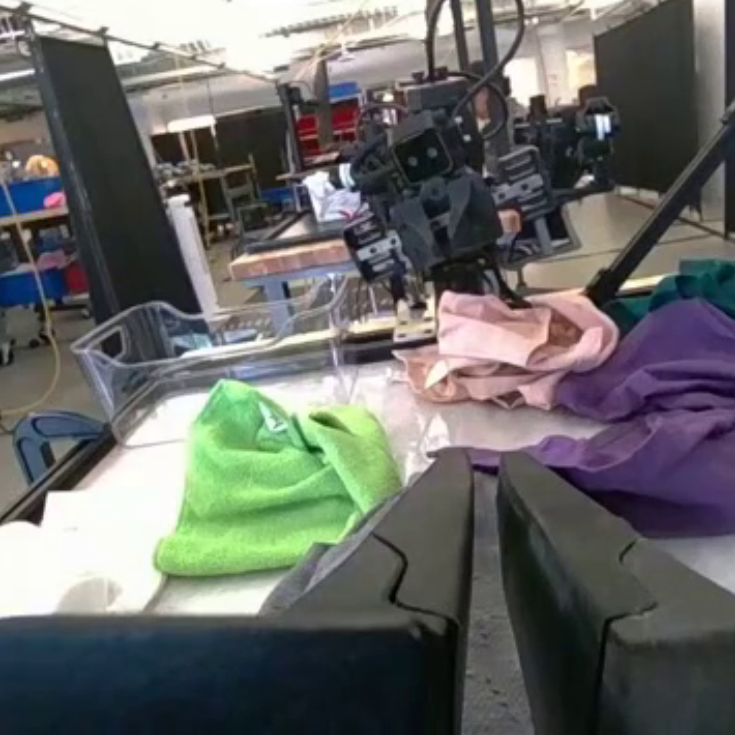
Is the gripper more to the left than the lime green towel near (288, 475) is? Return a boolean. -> false
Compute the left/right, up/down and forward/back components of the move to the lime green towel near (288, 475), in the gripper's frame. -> 10.9 centimeters to the left, then 17.2 centimeters down, then 31.5 centimeters forward
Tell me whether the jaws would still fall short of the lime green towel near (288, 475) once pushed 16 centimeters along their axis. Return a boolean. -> true
